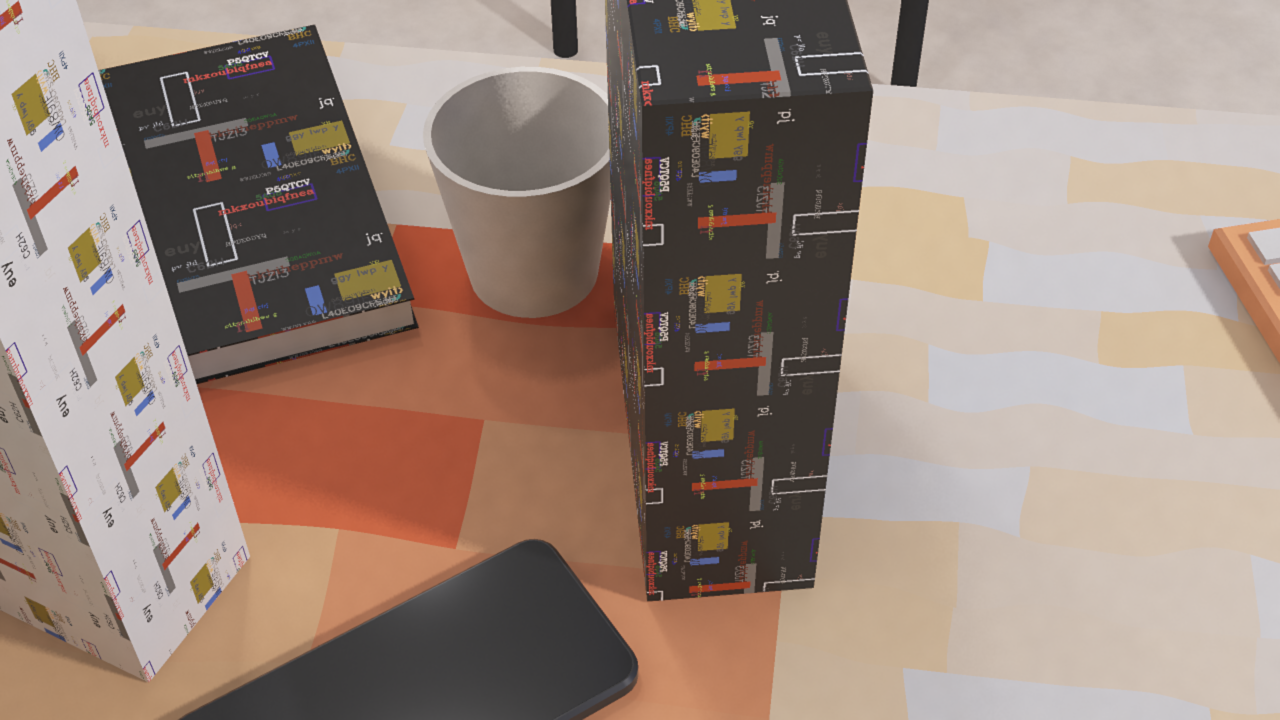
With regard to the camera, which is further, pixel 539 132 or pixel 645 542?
pixel 539 132

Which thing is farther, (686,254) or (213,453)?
(213,453)

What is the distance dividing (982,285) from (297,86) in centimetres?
31.1

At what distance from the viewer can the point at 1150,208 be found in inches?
28.03

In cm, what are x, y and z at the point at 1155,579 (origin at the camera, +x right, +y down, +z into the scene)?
(18.0, 7.7, 58.6)

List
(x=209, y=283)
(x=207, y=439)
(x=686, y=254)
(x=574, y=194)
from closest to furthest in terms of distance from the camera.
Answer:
(x=686, y=254)
(x=207, y=439)
(x=574, y=194)
(x=209, y=283)

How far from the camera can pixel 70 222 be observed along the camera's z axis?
444mm

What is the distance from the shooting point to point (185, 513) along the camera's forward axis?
0.545 meters

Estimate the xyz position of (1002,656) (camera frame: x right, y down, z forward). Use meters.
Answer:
(0.122, 0.100, 0.565)

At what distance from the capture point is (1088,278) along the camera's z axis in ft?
2.246

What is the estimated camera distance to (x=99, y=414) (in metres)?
0.485

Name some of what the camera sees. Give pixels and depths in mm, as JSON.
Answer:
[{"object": "box", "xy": [732, 276], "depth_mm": 465}, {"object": "cup", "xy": [524, 151], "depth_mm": 679}]

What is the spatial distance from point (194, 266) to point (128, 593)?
0.584ft

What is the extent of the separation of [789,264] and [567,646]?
0.169 m

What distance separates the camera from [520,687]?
0.549m

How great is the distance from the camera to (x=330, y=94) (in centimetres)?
74.0

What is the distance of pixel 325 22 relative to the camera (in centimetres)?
192.6

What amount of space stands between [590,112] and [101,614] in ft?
0.862
